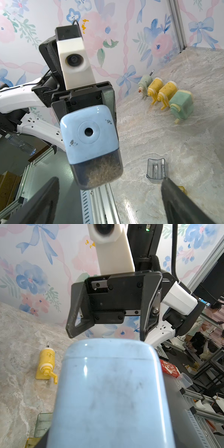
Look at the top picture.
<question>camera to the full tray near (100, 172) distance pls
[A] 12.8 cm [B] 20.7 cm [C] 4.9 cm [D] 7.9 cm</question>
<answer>A</answer>
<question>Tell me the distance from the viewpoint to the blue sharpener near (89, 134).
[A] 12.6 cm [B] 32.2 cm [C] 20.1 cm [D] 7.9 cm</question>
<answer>A</answer>
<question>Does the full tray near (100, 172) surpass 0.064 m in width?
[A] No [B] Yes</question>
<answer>A</answer>
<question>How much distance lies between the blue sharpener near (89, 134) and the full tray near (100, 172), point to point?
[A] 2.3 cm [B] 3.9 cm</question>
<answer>B</answer>
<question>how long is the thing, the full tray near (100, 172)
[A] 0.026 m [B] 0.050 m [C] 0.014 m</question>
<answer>B</answer>
